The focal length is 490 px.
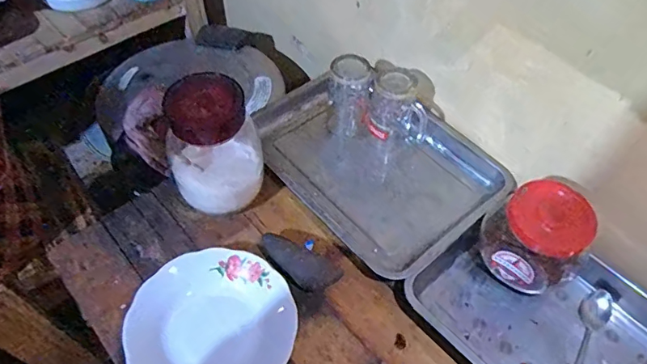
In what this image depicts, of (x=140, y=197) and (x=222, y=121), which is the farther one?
(x=140, y=197)

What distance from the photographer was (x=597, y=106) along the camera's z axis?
23.50 inches

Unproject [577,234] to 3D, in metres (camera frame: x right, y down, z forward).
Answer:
(0.312, 0.064, 0.601)

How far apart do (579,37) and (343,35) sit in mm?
530

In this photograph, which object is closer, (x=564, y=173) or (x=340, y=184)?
(x=564, y=173)

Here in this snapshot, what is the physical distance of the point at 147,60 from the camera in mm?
1015

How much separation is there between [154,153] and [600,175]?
0.68 m

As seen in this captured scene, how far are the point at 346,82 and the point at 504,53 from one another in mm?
233

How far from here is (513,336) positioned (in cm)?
64.8

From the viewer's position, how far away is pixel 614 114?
1.906 feet

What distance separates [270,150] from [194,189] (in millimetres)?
166

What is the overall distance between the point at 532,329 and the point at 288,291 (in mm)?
331

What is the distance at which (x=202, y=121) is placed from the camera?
645 mm

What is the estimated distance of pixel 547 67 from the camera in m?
0.63

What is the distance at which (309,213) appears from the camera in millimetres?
762

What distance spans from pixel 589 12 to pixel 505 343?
0.42 metres

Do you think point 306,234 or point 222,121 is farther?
point 306,234

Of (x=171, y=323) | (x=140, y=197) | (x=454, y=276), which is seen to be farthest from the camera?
(x=140, y=197)

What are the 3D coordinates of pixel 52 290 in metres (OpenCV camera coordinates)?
(-0.516, 0.207, 0.929)

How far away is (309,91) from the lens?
2.885ft

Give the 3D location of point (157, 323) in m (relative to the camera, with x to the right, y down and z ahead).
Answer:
(-0.215, 0.183, 0.632)

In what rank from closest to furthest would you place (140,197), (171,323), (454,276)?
(171,323), (454,276), (140,197)

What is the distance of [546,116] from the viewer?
2.187 feet
